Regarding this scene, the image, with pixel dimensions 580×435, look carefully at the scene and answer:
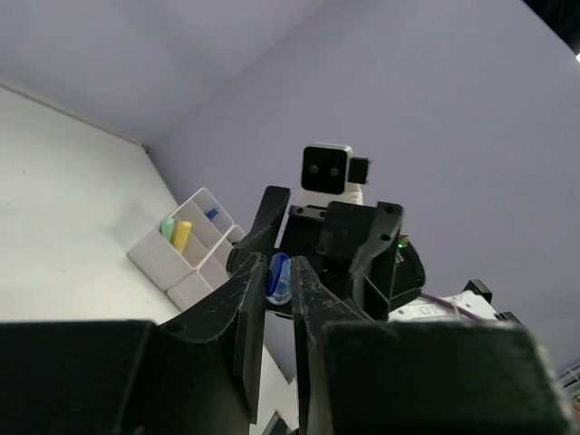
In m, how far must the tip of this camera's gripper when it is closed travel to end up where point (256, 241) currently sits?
0.084

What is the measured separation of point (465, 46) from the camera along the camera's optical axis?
80.8 cm

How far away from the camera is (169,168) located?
967 mm

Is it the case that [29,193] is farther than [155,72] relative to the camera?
No

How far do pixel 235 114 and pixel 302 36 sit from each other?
0.860 feet

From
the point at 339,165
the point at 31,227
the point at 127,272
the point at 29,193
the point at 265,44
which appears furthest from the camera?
the point at 265,44

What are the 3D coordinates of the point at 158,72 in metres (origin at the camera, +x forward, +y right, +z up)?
(0.778, -0.297, 0.331)

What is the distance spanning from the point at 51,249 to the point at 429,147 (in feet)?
2.465

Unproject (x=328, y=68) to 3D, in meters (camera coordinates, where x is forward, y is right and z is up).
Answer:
(0.882, 0.090, 0.385)

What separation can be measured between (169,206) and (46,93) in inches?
12.69

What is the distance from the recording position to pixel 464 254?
30.75 inches

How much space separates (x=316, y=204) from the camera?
0.328 m

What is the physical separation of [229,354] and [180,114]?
3.193ft

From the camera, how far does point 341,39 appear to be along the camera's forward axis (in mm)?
878

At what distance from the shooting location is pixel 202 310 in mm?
87

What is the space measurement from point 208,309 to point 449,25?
957 mm

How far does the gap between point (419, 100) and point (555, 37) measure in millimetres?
307

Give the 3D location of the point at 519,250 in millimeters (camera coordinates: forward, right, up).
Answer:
(754, 488, -60)

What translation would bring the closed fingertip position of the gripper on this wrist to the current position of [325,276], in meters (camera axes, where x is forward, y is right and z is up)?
(0.126, 0.032, -0.026)

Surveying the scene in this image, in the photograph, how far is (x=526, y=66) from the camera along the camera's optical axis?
775 millimetres

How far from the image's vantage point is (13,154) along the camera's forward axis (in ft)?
1.612

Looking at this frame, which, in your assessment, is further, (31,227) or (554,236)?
(554,236)

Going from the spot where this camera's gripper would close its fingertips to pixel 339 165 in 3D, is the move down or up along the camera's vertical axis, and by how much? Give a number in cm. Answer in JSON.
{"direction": "up", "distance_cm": 6.6}

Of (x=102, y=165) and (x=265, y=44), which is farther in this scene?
(x=265, y=44)

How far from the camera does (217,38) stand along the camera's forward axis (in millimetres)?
791

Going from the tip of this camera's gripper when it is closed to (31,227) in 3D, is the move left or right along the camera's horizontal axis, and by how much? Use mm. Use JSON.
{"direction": "left", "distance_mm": 321}

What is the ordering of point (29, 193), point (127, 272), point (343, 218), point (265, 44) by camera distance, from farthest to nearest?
point (265, 44)
point (127, 272)
point (29, 193)
point (343, 218)
